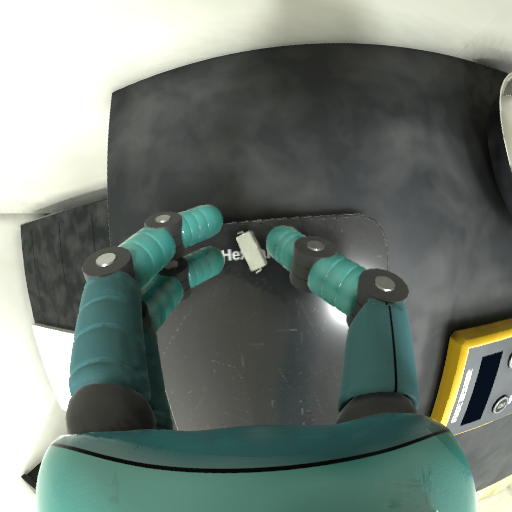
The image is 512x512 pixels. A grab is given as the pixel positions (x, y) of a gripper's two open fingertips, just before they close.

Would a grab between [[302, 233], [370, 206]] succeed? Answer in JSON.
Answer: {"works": false, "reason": "misses"}

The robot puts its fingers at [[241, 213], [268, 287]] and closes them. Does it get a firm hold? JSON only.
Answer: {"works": true}

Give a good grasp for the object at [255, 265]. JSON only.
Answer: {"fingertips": [[230, 262], [277, 239]]}

